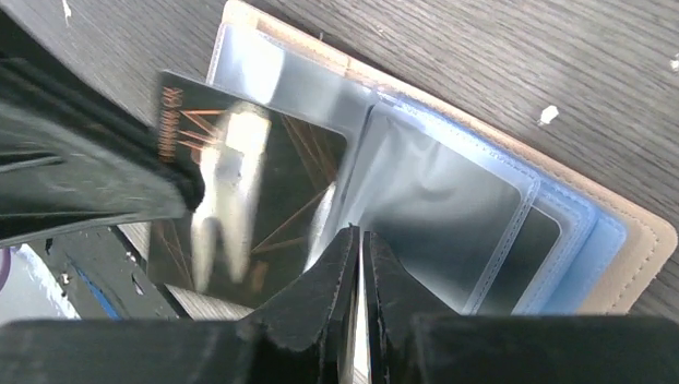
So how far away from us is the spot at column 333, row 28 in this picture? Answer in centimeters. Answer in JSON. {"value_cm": 15.6}
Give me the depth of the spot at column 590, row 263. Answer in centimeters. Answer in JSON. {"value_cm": 11.3}
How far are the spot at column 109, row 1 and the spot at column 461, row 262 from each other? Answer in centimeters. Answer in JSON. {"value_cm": 22.2}
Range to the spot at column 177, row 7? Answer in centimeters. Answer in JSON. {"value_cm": 20.9}
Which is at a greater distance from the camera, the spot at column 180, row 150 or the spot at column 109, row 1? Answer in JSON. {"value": "spot at column 109, row 1"}
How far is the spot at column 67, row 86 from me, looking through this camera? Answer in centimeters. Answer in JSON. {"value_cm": 13.6}
